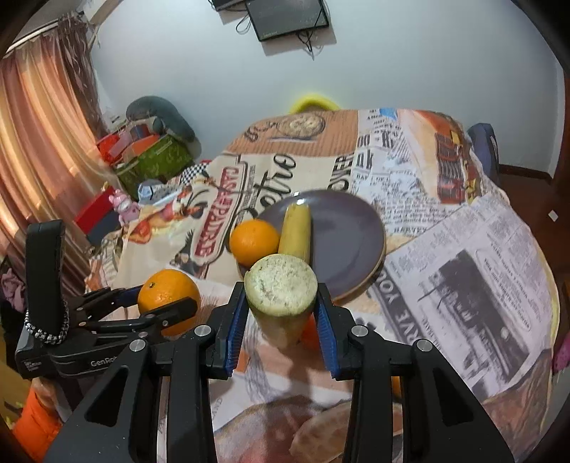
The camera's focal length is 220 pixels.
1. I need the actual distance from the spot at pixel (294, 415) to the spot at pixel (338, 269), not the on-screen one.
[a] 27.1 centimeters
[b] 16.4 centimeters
b
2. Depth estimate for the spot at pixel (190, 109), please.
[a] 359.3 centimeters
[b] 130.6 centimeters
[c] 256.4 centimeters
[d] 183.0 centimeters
b
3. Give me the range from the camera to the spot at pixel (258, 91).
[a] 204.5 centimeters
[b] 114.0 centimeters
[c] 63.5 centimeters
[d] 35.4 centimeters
b
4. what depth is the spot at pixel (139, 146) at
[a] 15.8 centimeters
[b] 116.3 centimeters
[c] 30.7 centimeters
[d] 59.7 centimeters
b
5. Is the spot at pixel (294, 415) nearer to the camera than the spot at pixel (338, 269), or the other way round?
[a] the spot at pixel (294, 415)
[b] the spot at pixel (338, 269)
a
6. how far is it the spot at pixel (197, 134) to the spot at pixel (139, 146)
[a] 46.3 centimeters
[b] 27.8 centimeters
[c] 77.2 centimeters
a
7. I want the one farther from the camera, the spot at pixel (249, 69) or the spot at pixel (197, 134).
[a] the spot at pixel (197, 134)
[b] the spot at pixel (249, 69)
a
